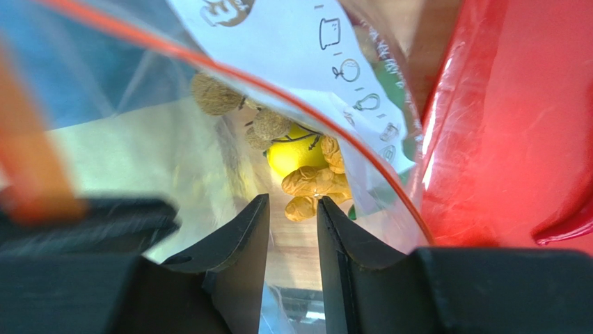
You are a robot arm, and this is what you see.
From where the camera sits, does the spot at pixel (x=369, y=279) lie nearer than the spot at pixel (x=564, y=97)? yep
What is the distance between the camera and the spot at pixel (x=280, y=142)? Looks like 23.1cm.
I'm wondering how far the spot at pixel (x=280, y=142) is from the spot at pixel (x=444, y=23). It comes to 16.7cm.
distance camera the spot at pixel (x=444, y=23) I'd say 24.4cm.
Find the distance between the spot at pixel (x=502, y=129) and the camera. About 26.3cm from the camera.
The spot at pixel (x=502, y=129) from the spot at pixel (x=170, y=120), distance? 28.4cm or so.
